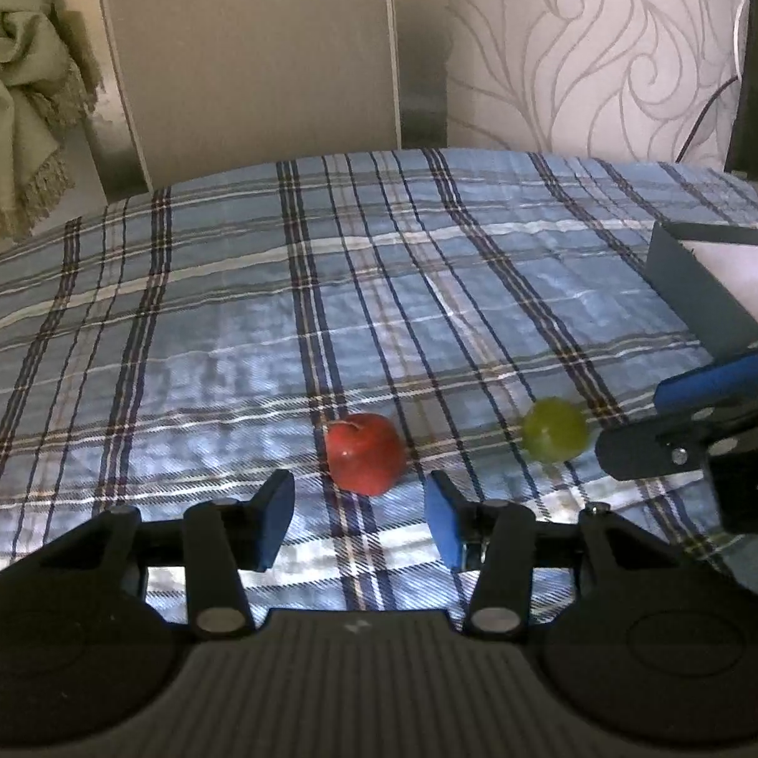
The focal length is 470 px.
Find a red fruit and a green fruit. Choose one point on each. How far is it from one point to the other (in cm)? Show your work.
Red fruit: at (365, 454), depth ≈ 16.6 cm
Green fruit: at (555, 429), depth ≈ 17.0 cm
Offset in the image plane ≈ 7.5 cm
Depth offset = 17.0 - 16.6 = 0.4 cm
Distance = sqrt(offset in the image plane^2 + depth offset^2) = sqrt(7.5^2 + 0.4^2) = 7.5 cm
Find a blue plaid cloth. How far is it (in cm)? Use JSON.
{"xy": [236, 331], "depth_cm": 25.7}
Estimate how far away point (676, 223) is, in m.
0.25
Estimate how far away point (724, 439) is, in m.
0.08
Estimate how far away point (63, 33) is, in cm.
30.3
